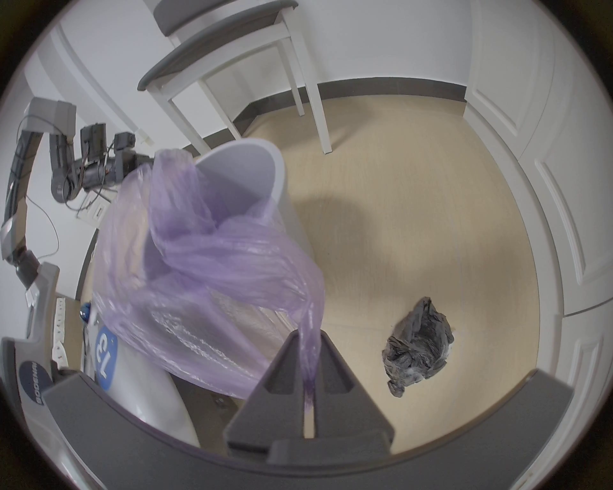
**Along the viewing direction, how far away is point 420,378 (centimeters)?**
13.9

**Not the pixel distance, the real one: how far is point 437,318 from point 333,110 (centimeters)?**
83.5

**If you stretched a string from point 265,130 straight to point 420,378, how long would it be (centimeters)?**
96.3

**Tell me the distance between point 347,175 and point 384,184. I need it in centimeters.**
10.4

